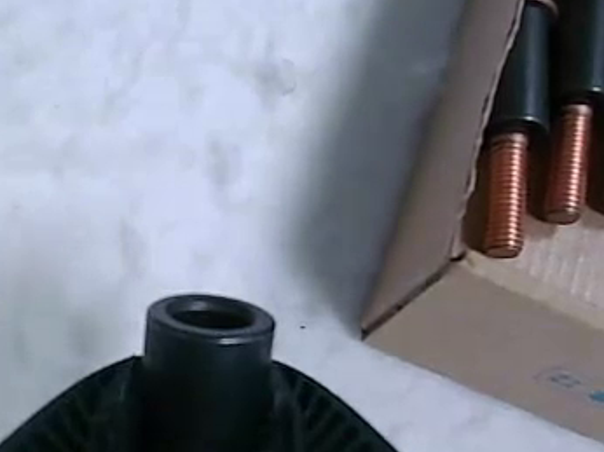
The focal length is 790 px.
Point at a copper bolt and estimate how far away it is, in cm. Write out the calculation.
Pixel: (569, 161)
Opposite edges: (560, 224), (579, 103)
Size in the image = √((579 − 560)² + (224 − 103)²) = 122 px
True size ≈ 3.2 cm
Depth = focal length × true size ÷ size in the image = 790 × 3.2 ÷ 122 = 20.7 cm
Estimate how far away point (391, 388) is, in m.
0.185
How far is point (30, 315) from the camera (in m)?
0.180
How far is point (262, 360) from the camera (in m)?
0.121
